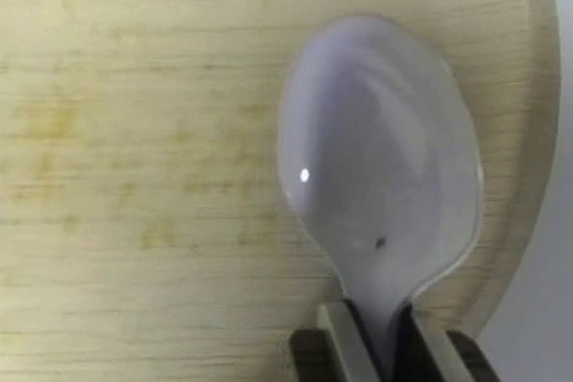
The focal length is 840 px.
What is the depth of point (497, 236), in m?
0.26
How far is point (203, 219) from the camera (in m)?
0.25
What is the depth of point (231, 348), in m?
0.26
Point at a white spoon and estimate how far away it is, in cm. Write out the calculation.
Position in the image: (380, 159)
Edges: (305, 229), (474, 135)
Size in pixels = √((474 − 305)² + (229 − 135)²) = 193 px
Actual size ≈ 3.9 cm
Depth = focal length × actual size / size in pixels = 840 × 3.9 / 193 = 17.0 cm
